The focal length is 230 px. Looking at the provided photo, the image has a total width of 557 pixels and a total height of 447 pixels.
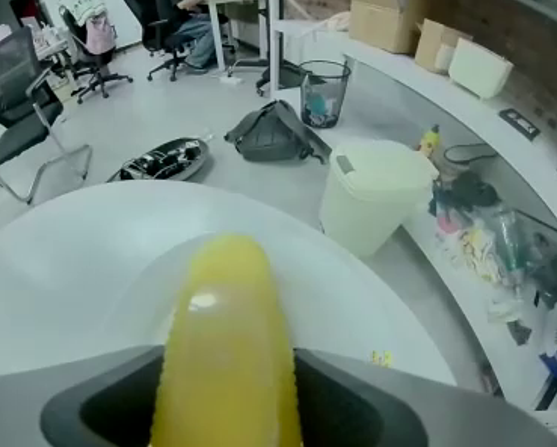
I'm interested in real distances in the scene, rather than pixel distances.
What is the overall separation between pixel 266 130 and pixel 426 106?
899mm

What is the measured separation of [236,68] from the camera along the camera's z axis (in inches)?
79.65

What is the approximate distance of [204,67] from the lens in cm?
207.1

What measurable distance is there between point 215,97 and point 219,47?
0.78 m

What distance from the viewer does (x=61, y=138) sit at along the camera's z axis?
4.596ft

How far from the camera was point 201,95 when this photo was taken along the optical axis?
1.71 metres

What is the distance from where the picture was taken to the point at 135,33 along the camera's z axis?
3.32 meters

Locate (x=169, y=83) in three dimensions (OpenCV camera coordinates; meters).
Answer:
(-1.028, -1.434, 1.927)

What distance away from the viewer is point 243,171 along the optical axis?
3.778ft

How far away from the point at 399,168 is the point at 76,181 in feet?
5.31

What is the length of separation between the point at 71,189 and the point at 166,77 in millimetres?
1737

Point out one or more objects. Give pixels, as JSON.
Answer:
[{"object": "smooth yellow corn cob", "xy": [215, 340]}, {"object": "round white plate", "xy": [47, 280]}]

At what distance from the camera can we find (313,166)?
119.1cm

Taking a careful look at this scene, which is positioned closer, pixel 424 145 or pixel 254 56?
pixel 424 145

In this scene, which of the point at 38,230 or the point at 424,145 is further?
the point at 424,145

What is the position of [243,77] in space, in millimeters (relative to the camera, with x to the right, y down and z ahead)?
(-276, -1366, 1929)

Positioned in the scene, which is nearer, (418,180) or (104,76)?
(418,180)

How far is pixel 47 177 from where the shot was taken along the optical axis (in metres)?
1.06
